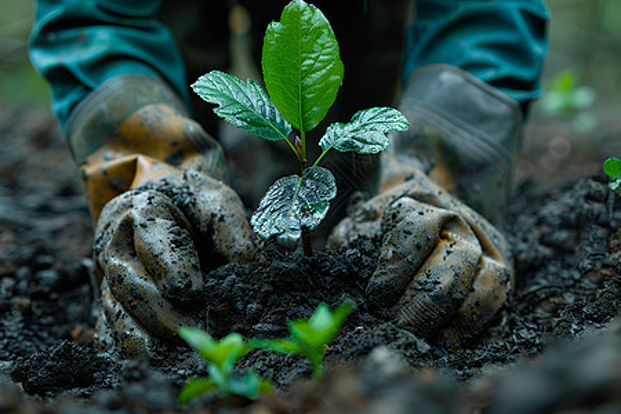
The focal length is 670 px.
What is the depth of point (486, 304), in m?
0.524
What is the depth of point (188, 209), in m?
0.563
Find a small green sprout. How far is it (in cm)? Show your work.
Position in the image: (309, 336)
Opposite edges: (257, 347), (352, 309)
Size in pixels = √((352 - 257)² + (347 - 309)²) = 102 px
True size ≈ 6.0 cm
Distance = focal length × true size / size in pixels = 670 × 6.0 / 102 = 39.4 cm
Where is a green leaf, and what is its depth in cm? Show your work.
Position in the image: (243, 105)
Opposite edges: (199, 77), (287, 134)
Size in pixels = √((287 - 199)² + (134 - 77)²) = 105 px
True size ≈ 7.6 cm
Distance = focal length × true size / size in pixels = 670 × 7.6 / 105 = 48.5 cm
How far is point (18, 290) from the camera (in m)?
0.684
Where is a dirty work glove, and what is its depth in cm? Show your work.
Position in the image: (152, 210)
Opposite edges: (133, 75), (169, 340)
Size in pixels = √((169 - 133)² + (340 - 75)²) = 267 px
True size ≈ 22.5 cm
Distance = focal length × true size / size in pixels = 670 × 22.5 / 267 = 56.5 cm
